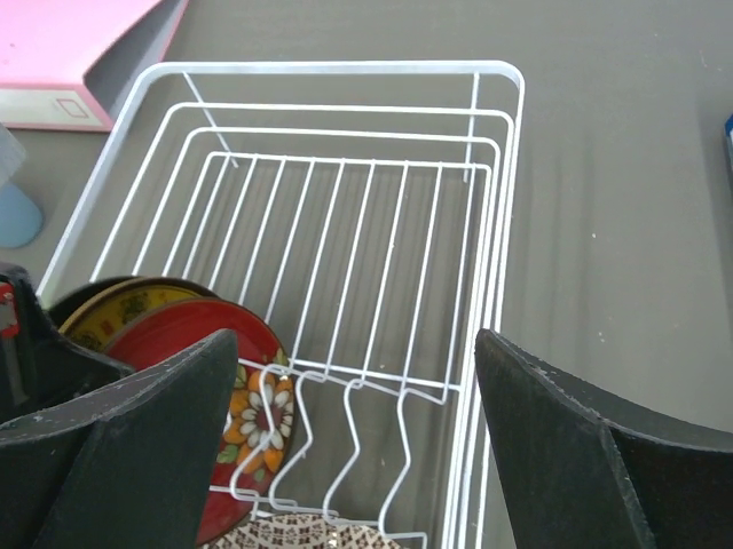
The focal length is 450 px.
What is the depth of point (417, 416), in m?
0.341
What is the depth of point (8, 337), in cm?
16.7
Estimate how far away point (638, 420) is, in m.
0.077
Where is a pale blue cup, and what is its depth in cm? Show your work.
Pixel: (21, 217)
Edge pixels: (21, 190), (21, 246)
Apparent span = 246 - 190 = 56 px
Real span ≈ 5.9 cm
Distance = focal length × real span / apparent span = 450 × 5.9 / 56 = 47.4 cm
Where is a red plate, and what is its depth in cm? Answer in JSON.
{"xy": [174, 326], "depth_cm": 27.9}
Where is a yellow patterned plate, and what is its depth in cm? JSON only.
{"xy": [95, 323], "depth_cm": 27.2}
